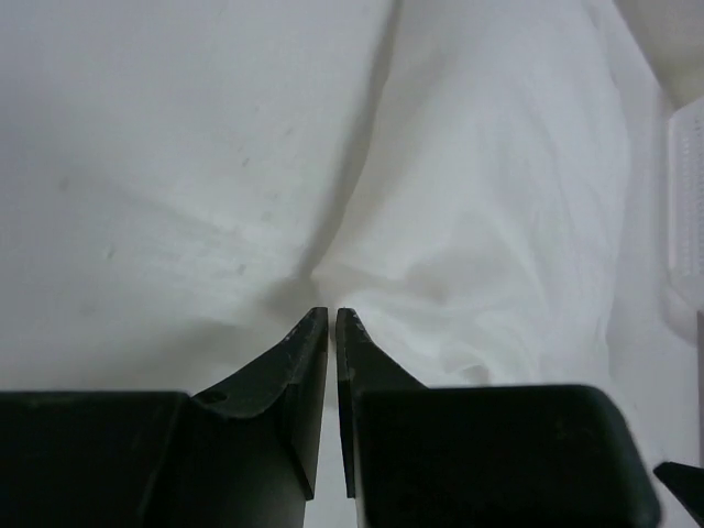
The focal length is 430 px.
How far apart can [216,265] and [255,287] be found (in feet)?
0.06

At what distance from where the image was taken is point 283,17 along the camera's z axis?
19.8 centimetres

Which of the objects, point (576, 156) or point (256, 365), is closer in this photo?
point (256, 365)

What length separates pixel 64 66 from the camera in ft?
0.46

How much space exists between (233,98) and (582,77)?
376 millimetres

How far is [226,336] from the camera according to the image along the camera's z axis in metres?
0.17

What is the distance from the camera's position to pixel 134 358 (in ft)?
0.49

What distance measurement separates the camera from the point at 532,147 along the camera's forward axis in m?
0.33

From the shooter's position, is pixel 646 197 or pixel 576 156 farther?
pixel 646 197

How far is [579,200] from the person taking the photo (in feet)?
1.27

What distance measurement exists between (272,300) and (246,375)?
0.10m

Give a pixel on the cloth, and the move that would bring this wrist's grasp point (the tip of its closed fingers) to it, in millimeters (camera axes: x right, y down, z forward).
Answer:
(495, 220), offset (108, -50, 142)

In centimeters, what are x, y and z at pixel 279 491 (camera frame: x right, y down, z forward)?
(-1.1, 3.9, 7.6)

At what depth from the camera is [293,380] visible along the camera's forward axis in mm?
90

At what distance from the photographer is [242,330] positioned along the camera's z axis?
17.6 centimetres

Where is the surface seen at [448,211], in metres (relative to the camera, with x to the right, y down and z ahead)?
(0.063, -0.035, 0.257)

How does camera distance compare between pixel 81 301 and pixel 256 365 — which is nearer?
pixel 256 365

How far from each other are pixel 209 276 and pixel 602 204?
1.338 ft
